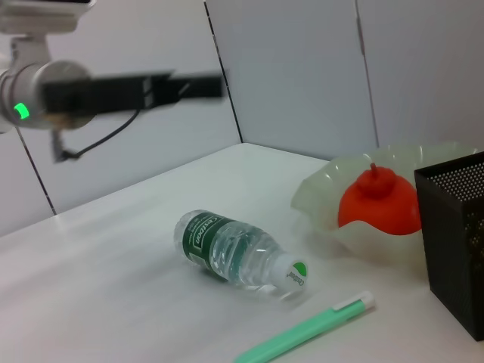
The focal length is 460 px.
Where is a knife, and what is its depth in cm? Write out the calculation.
Location: (302, 332)
Opposite edges: (300, 323), (309, 340)
Size in the image = √((309 − 300)² + (340 − 323)²) = 19 px
Actual size ≈ 1.5 cm
Depth = focal length × actual size ÷ size in the image = 460 × 1.5 ÷ 19 = 36.3 cm
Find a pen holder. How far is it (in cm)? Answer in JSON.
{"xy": [461, 234], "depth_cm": 30.3}
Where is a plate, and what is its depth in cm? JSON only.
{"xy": [325, 197], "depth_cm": 53.5}
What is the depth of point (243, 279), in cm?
44.8
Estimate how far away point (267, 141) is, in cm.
91.3
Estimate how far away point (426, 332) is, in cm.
34.8
